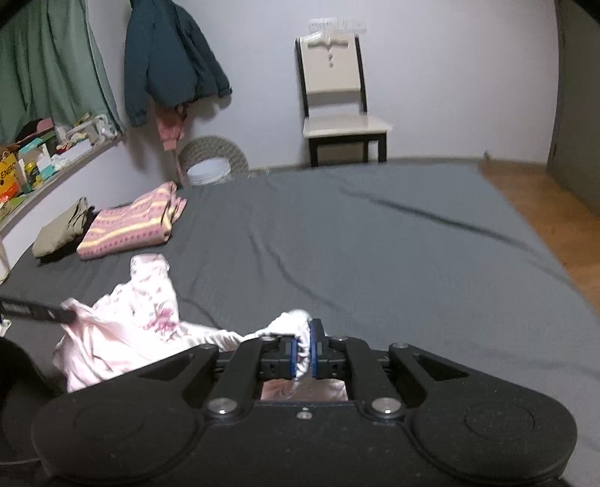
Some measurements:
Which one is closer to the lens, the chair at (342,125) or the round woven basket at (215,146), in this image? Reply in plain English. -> For the chair at (342,125) versus the round woven basket at (215,146), closer to the camera is the chair.
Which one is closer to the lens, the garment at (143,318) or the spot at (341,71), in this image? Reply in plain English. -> For the garment at (143,318) versus the spot at (341,71), closer to the camera is the garment at (143,318).
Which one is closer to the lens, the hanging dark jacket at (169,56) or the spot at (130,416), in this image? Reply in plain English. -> For the hanging dark jacket at (169,56) versus the spot at (130,416), closer to the camera is the spot at (130,416).
